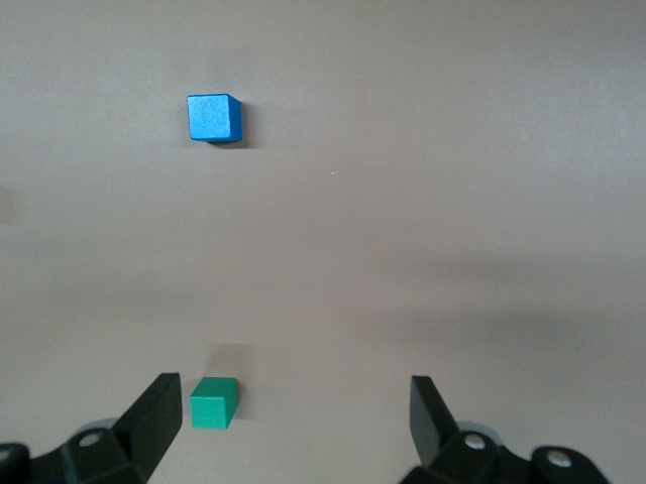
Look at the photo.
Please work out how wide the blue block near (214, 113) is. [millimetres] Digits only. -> 59
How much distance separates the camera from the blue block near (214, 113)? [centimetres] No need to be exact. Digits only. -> 44
